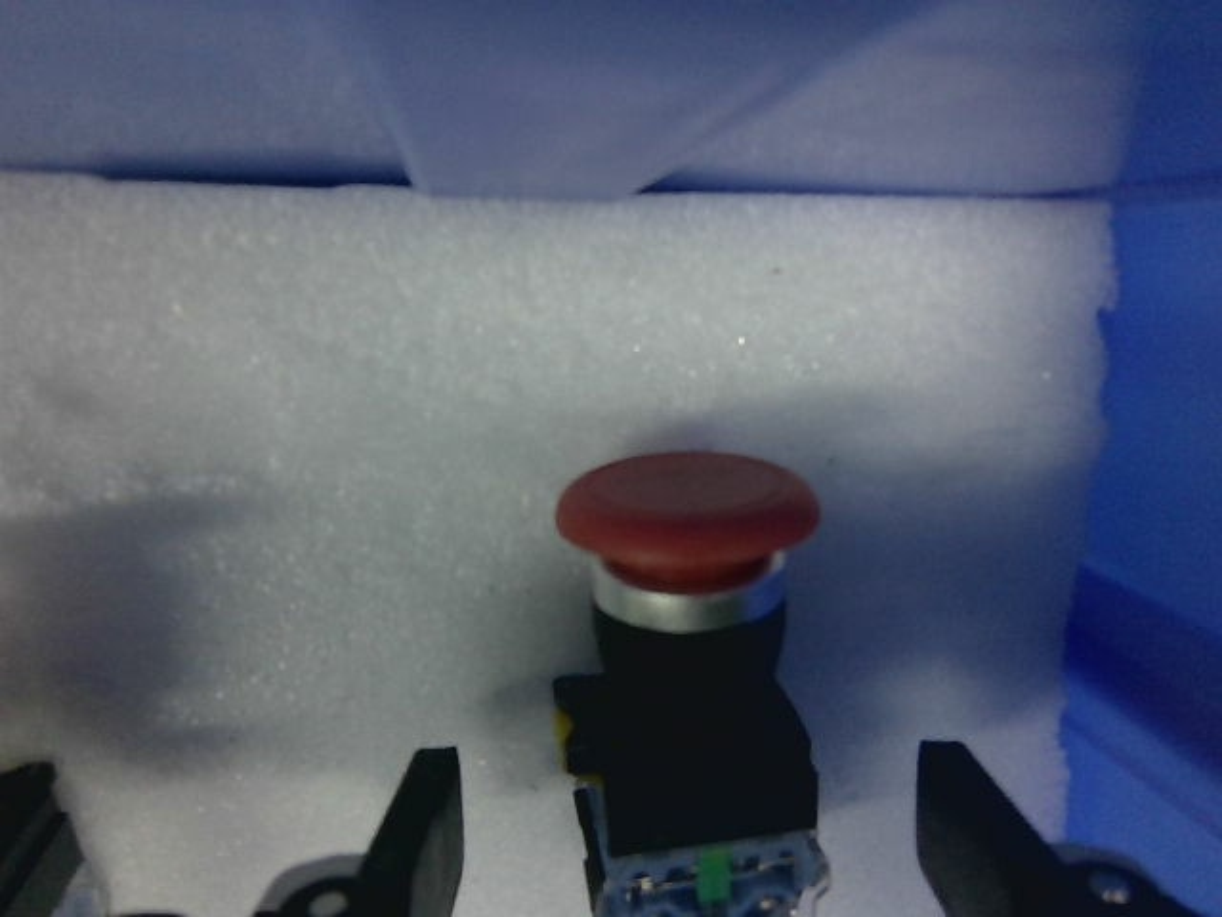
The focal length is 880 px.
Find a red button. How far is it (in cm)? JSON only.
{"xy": [676, 520], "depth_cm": 13.0}
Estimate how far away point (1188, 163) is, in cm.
13.0
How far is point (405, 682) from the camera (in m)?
0.157
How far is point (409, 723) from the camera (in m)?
0.159
